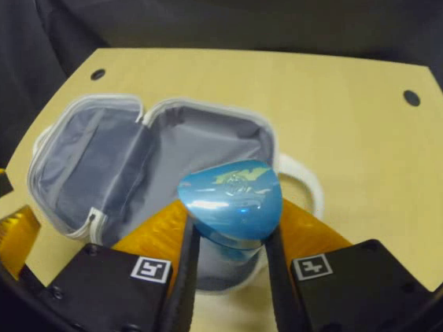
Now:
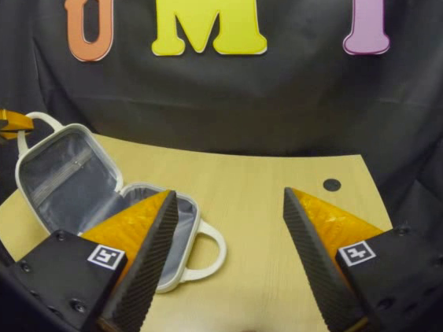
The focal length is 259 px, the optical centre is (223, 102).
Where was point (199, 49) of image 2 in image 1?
out of view
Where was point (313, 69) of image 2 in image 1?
out of view
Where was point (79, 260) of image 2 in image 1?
on the gripper
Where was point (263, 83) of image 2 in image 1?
out of view
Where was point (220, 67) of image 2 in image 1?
out of view
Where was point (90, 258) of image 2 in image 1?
on the gripper
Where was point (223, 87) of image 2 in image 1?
out of view
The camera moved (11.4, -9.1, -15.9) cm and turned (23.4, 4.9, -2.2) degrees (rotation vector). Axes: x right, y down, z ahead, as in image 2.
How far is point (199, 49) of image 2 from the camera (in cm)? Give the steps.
Match in image 1: out of view, so can't triangulate
Depth by eye ≈ 75.0 cm
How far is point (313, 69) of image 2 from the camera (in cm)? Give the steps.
Match in image 1: out of view, so can't triangulate
Depth by eye ≈ 68.9 cm
